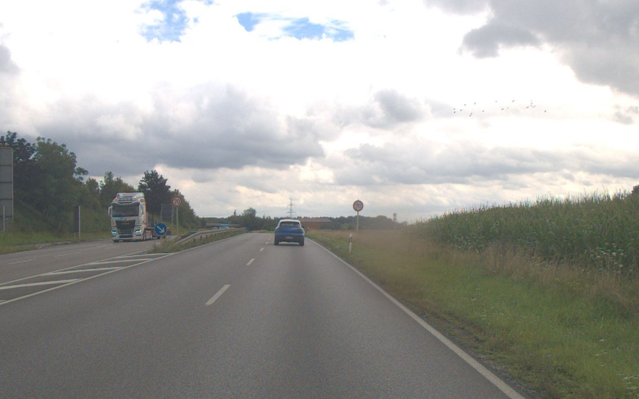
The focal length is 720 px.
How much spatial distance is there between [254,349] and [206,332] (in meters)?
1.48

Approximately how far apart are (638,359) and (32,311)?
368 inches

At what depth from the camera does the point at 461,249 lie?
25888mm

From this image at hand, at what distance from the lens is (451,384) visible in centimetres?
696

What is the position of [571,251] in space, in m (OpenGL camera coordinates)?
(6.48, -1.28, -18.61)

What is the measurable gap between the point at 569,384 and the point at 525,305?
20.8ft

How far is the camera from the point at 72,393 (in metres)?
6.39

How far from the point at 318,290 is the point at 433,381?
9237mm

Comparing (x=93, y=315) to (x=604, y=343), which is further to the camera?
(x=93, y=315)

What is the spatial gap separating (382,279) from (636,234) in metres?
6.40

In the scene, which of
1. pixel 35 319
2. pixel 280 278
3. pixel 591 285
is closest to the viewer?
pixel 35 319

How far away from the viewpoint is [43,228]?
71171mm

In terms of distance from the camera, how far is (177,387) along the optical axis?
264 inches

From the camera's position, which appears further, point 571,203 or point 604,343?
point 571,203

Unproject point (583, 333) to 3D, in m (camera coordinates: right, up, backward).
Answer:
(4.19, -2.03, -11.45)

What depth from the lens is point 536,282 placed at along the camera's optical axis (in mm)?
16905

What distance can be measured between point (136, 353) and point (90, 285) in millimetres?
9010

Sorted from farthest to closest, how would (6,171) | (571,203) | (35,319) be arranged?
(6,171) → (571,203) → (35,319)

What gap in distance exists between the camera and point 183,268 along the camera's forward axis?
23.0 meters

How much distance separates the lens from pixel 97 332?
10.0 meters

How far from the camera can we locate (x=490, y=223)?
25715 mm

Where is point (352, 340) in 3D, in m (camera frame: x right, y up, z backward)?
(0.44, -1.78, -9.57)

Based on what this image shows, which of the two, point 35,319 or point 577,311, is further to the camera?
point 577,311
